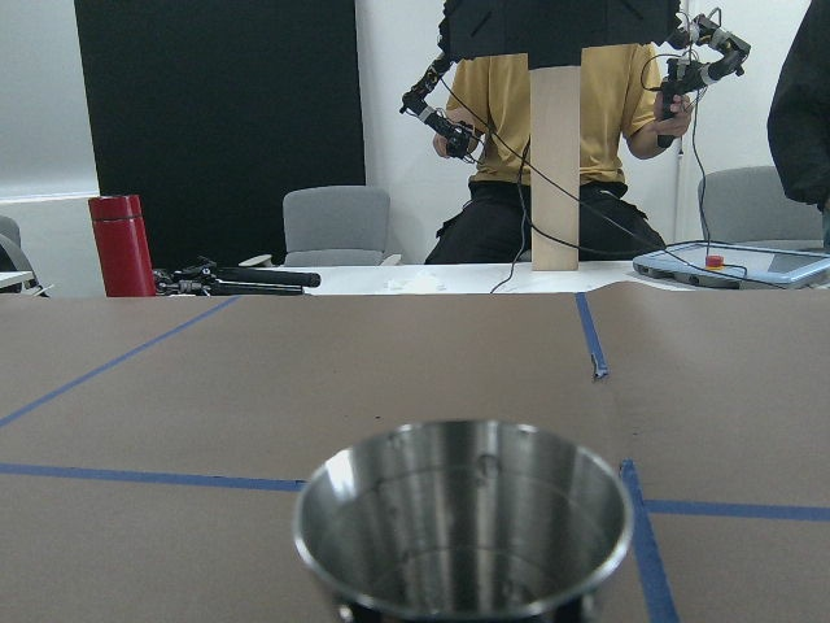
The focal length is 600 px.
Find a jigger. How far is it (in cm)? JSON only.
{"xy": [436, 522], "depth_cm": 10.8}
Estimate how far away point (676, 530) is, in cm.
26.1
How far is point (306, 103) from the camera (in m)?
2.385
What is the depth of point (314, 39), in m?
2.322
